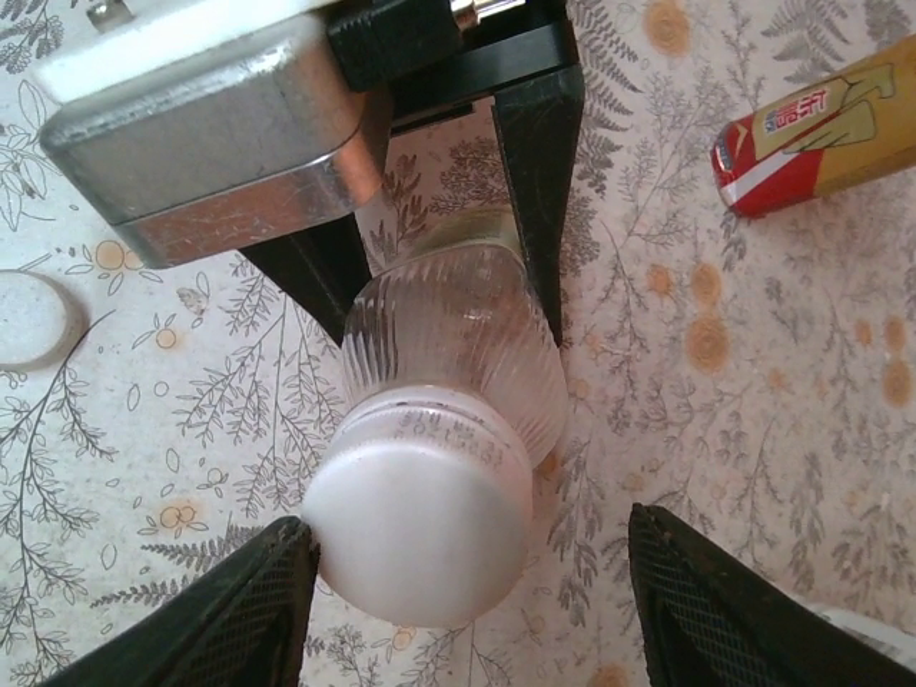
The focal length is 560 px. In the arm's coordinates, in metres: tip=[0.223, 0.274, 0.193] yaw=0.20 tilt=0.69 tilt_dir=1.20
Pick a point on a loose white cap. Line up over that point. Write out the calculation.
Loose white cap: at (29, 315)
Where the gripper would land: (471, 535)
Gap right in the image ≈ -0.109 m
Gap up in the image ≈ 0.059 m
Image right, in the arm's axes = (cos(yaw), sin(yaw)) = (cos(0.20), sin(0.20)) = (0.980, 0.199)
Image up, in the arm's axes = (-sin(yaw), cos(yaw)) = (-0.199, 0.980)
Move = gap right × image right + gap up × image up = -0.109 × (0.980, 0.199) + 0.059 × (-0.199, 0.980) = (-0.119, 0.036) m
New position = tip + move = (0.223, 0.274) + (-0.119, 0.036) = (0.104, 0.310) m
Distance to move = √((-0.119)² + 0.036²) = 0.124 m
Lined up already (within 0.02 m)? 0.124 ≥ 0.02, so no
